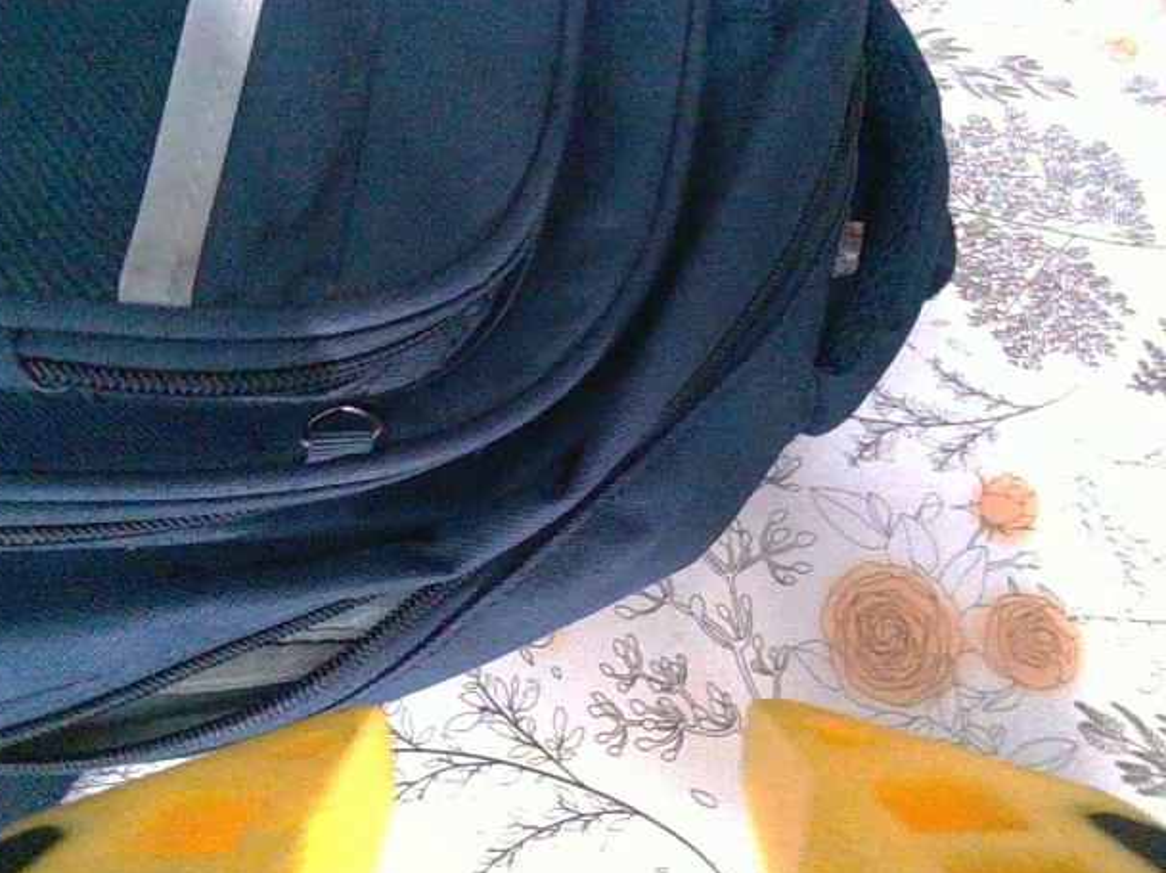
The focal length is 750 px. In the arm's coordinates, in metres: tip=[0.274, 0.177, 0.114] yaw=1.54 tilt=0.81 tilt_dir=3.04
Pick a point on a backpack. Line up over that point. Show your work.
Backpack: pixel (385, 330)
Where the gripper would land: (536, 740)
Gap right in the picture ~ -0.027 m
Gap up in the picture ~ 0.060 m
Picture right, in the arm's axes = (cos(yaw), sin(yaw)) = (cos(1.54), sin(1.54)) = (0.031, 1.000)
Picture up, in the arm's axes = (-sin(yaw), cos(yaw)) = (-1.000, 0.031)
Move = gap right * picture right + gap up * picture up = -0.027 * (0.031, 1.000) + 0.060 * (-1.000, 0.031) = (-0.061, -0.025) m
Target = tip + move = (0.274, 0.177) + (-0.061, -0.025) = (0.213, 0.152) m
Distance to move = sqrt((-0.061)**2 + (-0.025)**2) = 0.066 m
Already lined up (within 0.02 m)? 0.066 >= 0.02, so no
